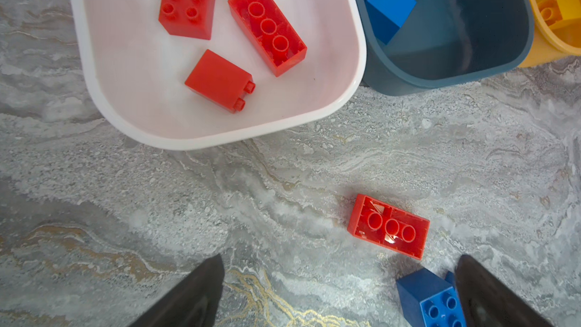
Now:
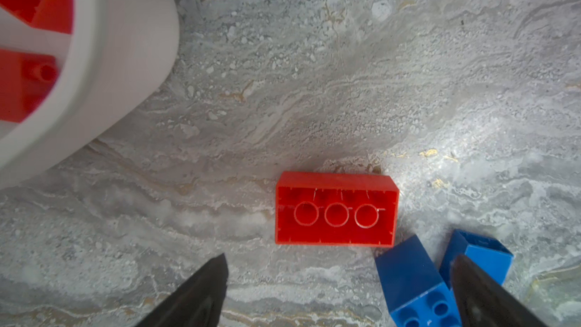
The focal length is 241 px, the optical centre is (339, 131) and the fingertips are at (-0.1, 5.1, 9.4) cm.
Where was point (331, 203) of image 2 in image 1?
[390, 218]
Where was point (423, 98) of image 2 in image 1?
[440, 176]
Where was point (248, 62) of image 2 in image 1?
[354, 123]
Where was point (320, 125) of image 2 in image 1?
[383, 172]
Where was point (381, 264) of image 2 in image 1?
[402, 283]
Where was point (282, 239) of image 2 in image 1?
[357, 234]
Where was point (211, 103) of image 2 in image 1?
[326, 138]
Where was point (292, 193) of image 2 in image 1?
[370, 204]
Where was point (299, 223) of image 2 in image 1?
[369, 226]
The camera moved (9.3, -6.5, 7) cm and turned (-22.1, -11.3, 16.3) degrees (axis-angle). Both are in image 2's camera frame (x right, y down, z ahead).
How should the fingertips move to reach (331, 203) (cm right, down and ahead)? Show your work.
Same point in image 1: (390, 218)
Lens distortion: small
Without the rotation = (390, 218) rotated by (22.1, 11.3, -16.3) degrees = (449, 100)
Shift in x = 449 - 331 = 118 px
Pixels from centre = 449 - 339 = 110 px
Depth = (focal length * move right - pixels from centre * move ahead) / shift = (241 * 9.3 - 110 * 7) / 118 = (2241.3 - 770) / 118 = 1471.3 / 118 = 12.5 cm
Right of the camera ~ -0.4 cm
Down from the camera ~ 3.5 cm
Offset = (right, down, depth) - fingertips = (-0.4, 3.5, 12.5) - (-0.1, 5.1, 9.4) = (-0.3, -1.6, 3.1) cm
If I closed now, would that point be between the fingertips? no
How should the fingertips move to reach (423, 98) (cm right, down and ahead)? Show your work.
Same point in image 1: (440, 176)
Lens distortion: small
Without the rotation = (440, 176) rotated by (22.1, 11.3, -16.3) degrees = (502, 40)
Shift in x = 502 - 423 = 79 px
Pixels from centre = 502 - 339 = 163 px
Depth = (focal length * move right - pixels from centre * move ahead) / shift = (241 * 9.3 - 163 * 7) / 79 = (2241.3 - 1141) / 79 = 1100.3 / 79 = 13.9 cm
Right of the camera = (x - centre x) * depth / focal length = (423 - 339) * 13.9 / 241 = 4.8 cm
Down from the camera = (y - centre y) * depth / focal length = (98 - 131) * 13.9 / 241 = -1.9 cm
Offset = (right, down, depth) - fingertips = (4.8, -1.9, 13.9) - (-0.1, 5.1, 9.4) = (4.9, -7.0, 4.5) cm
If I closed now, would that point be between the fingertips? no
